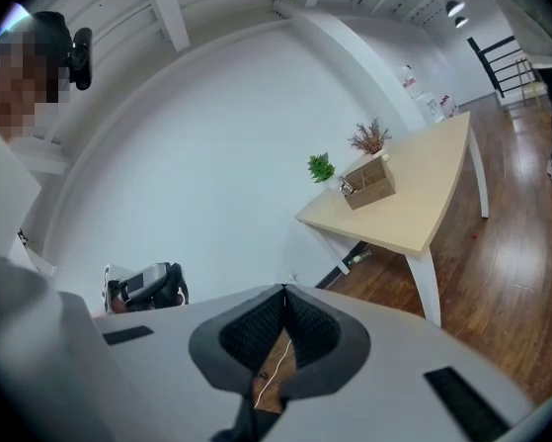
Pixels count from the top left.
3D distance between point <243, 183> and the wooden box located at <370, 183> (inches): 36.0
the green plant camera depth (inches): 38.6
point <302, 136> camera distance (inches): 46.1
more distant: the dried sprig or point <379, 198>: dried sprig
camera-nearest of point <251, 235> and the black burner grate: not in the image
